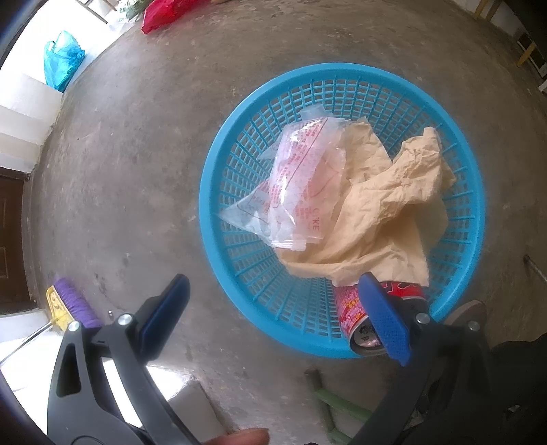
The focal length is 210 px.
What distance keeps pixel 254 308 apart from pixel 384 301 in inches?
3.81

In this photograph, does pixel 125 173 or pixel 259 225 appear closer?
pixel 259 225

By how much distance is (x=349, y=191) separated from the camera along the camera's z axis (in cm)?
14.1

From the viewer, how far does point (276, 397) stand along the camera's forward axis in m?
0.342

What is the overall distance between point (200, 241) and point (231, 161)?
0.849ft

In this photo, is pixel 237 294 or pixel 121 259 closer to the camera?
pixel 237 294

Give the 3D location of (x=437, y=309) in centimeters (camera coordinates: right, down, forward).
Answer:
(13.6, 7.3, 12.5)

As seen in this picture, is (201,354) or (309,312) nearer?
(309,312)

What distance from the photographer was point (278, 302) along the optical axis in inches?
6.66

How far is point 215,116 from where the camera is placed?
40.6cm

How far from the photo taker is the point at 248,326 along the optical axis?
36.4 centimetres

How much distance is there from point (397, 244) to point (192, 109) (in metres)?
0.494

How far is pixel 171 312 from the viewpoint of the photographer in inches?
3.39

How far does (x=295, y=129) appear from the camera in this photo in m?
0.164

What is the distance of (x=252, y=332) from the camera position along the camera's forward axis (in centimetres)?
36.1

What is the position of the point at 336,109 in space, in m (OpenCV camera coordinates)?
(0.063, -0.114, 0.186)

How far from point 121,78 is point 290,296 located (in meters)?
0.931

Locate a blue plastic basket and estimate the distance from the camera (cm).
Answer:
(216, 221), 16.2 cm

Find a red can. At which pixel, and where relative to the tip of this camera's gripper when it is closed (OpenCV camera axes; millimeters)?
[356, 318], offset (49, 23, -21)
